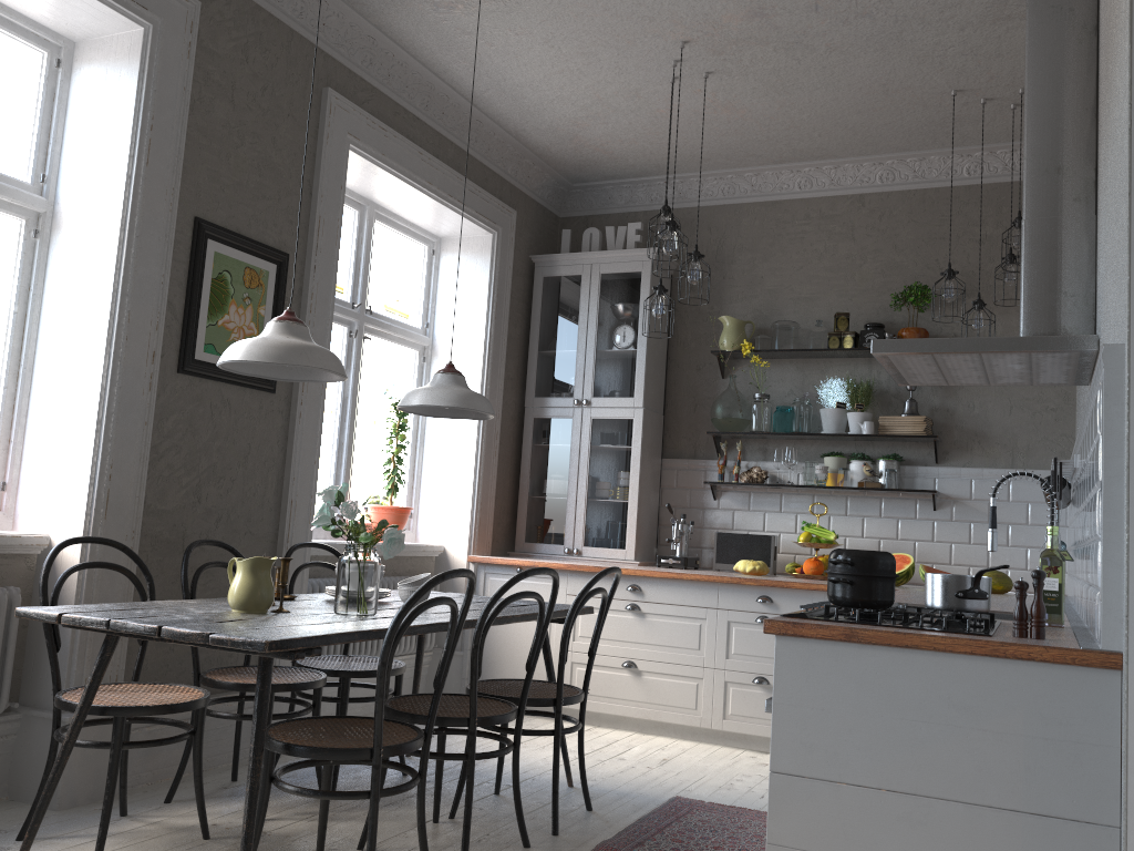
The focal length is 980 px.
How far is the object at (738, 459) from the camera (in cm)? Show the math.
Endpoints: (739, 440), (735, 483)
Real span ~ 25.3 cm
Apparent span = sqrt((739 - 735)**2 + (483 - 440)**2) = 43 px
Depth = focal length * real span / apparent span = 980 * 25.3 / 43 = 576.6 cm
